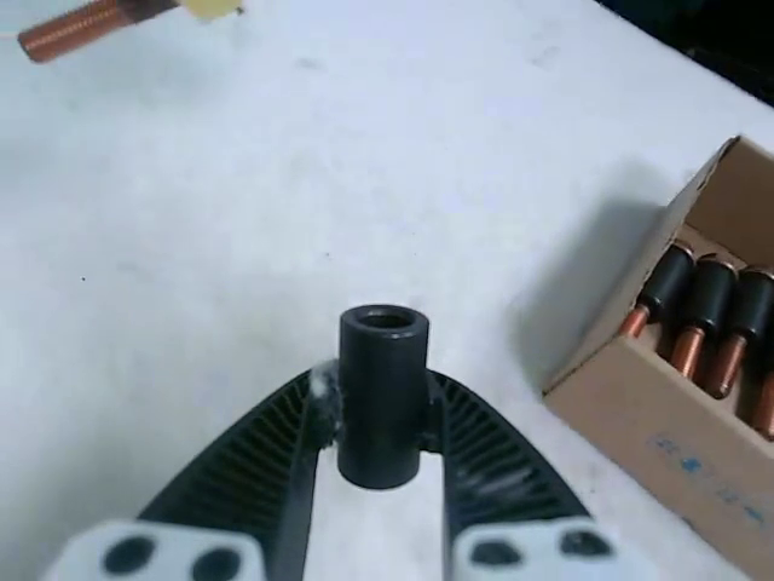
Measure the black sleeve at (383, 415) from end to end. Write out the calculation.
Physical size ≈ 4.1 cm
Endpoints: (383, 305), (383, 489)
Size in pixels = 489 - 305 = 184 px
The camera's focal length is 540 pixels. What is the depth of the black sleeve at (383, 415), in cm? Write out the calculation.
Distance from the camera = focal length × physical size / size in pixels = 540 × 4.1 / 184 = 12.0 cm
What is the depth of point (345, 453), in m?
0.123
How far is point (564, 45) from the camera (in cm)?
32.5
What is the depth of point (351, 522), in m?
0.168
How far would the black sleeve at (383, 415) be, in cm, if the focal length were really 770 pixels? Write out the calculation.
Distance from the camera = focal length × physical size / size in pixels = 770 × 4.1 / 184 = 17.2 cm
